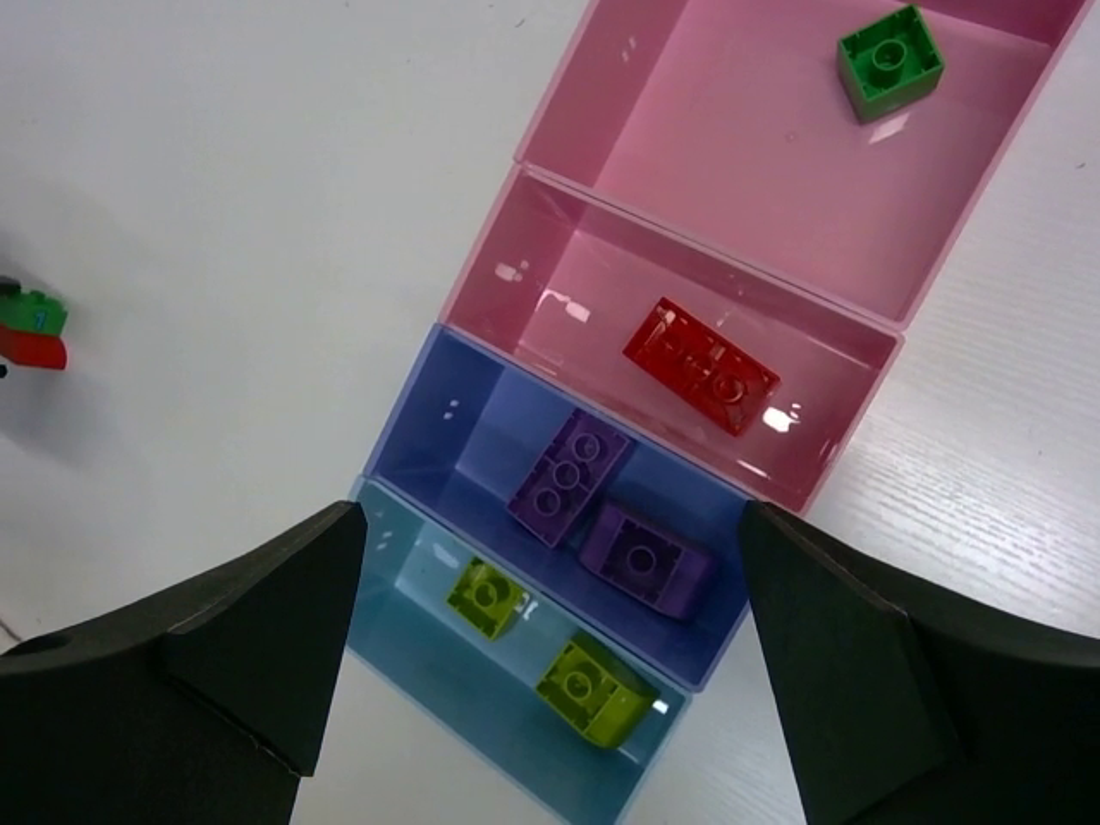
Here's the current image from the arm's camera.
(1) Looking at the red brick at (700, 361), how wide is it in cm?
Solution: 3.2
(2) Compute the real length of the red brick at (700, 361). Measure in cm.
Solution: 6.6
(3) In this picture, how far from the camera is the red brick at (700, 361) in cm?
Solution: 30.2
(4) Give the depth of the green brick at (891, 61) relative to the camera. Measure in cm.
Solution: 28.7
